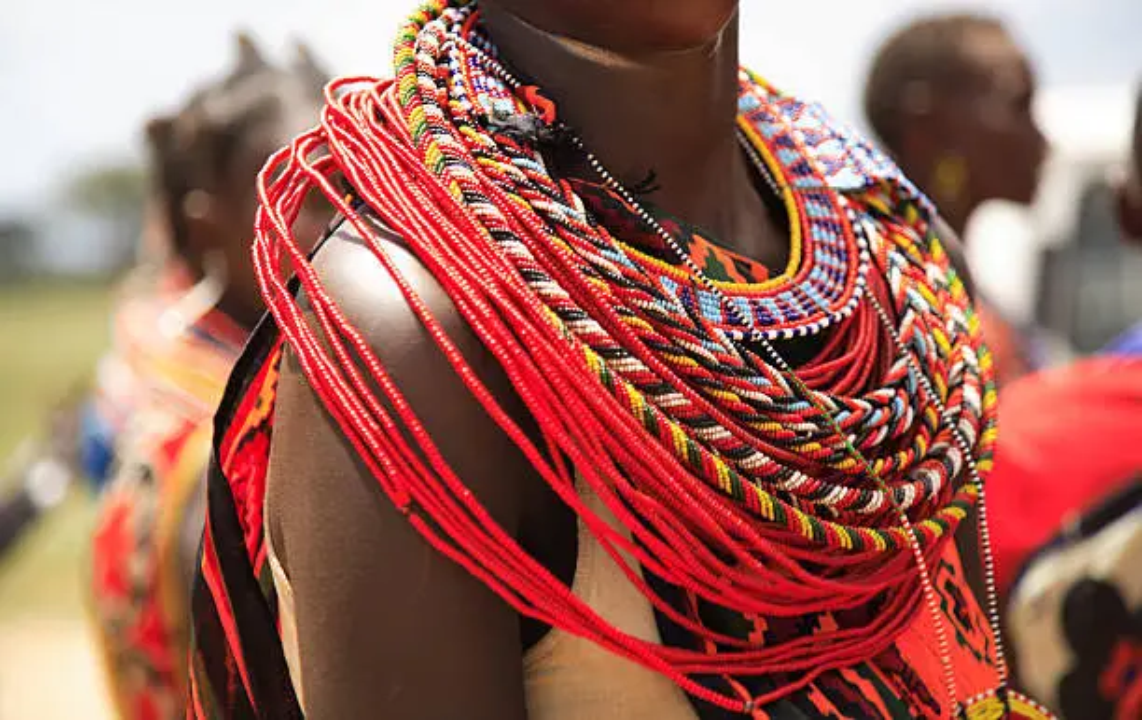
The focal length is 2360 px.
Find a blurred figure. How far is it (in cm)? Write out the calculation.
Position in the image: (961, 135)
Edges: (932, 19), (1021, 373)
Size in pixels = √((1021 - 932)² + (373 - 19)²) = 365 px
Real size ≈ 44.0 cm
Depth = focal length · real size / size in pixels = 2360 · 44.0 / 365 = 284.5 cm
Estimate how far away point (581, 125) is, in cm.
143.0
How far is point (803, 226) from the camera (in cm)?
149.7
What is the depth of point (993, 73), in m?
2.841
